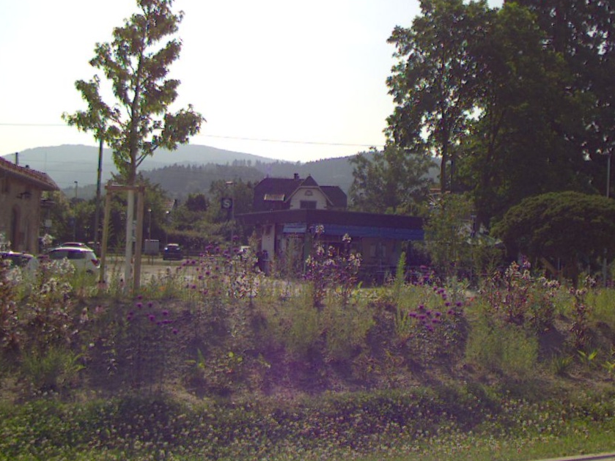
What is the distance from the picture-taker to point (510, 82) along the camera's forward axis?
40507 millimetres

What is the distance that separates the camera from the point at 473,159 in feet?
142

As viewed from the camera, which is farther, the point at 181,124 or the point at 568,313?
the point at 181,124

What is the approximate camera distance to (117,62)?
504 inches

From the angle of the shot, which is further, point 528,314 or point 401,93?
point 401,93

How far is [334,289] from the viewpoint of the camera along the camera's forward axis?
24.6 ft

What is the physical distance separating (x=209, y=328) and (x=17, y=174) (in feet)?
97.6

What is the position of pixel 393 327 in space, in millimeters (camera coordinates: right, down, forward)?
(892, 975, 7607)

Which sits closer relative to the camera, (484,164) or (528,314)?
(528,314)

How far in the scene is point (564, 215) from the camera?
39.3 feet

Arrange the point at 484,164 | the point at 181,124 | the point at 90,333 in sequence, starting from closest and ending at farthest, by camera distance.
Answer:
the point at 90,333, the point at 181,124, the point at 484,164

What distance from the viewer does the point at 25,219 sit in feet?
119

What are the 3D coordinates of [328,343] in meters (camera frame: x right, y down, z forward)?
(0.21, 1.07, 7.13)

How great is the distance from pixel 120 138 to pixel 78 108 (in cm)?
144

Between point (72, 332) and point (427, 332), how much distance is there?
135 inches

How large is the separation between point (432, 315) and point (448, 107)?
3798 cm

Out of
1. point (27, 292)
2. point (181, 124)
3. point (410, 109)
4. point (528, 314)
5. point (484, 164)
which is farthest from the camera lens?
point (484, 164)

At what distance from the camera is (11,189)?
33146 millimetres

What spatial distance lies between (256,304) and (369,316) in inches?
48.4

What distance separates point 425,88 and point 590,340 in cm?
3623

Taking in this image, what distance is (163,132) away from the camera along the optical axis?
13.3 meters

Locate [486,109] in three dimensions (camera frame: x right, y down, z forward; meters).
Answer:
(10.75, -7.01, 44.02)

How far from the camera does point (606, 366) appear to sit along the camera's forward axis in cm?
743
